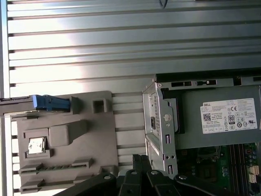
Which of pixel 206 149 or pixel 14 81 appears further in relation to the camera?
pixel 14 81

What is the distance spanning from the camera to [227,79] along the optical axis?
21.3 cm

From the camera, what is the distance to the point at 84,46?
381mm

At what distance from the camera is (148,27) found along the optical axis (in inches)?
15.24

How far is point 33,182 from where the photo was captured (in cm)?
34.6

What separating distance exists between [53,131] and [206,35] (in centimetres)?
39.2

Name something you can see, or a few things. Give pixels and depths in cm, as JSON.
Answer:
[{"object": "power supply", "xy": [220, 118], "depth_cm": 22.0}, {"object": "grey fixture plate", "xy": [65, 135], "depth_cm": 22.6}]

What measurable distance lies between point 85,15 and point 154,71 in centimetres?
21.5

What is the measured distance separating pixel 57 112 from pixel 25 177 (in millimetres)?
185

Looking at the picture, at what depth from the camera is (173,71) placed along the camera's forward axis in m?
0.382

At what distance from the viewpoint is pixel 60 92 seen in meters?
0.374

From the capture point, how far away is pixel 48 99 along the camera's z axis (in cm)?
23.7

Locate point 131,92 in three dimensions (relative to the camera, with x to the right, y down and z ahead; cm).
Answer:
(0.2, -1.7, 37.8)

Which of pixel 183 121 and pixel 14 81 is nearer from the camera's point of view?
pixel 183 121

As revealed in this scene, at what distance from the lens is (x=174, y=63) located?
0.384m

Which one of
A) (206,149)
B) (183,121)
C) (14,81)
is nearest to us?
(183,121)

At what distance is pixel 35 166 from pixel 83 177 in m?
0.106

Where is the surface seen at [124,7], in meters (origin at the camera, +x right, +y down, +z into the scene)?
(-0.015, -0.224, 0.388)
